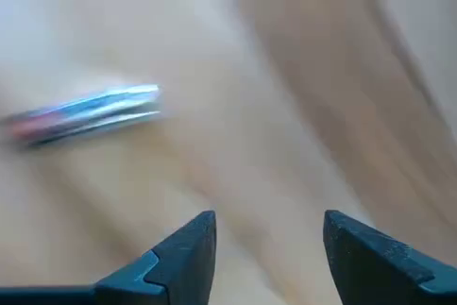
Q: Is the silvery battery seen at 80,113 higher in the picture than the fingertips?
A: yes
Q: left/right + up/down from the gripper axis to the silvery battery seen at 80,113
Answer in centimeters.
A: 7.5 cm to the left / 3.5 cm up
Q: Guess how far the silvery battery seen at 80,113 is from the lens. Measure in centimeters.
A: roughly 11.8 cm
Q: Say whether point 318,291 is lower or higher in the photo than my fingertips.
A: lower
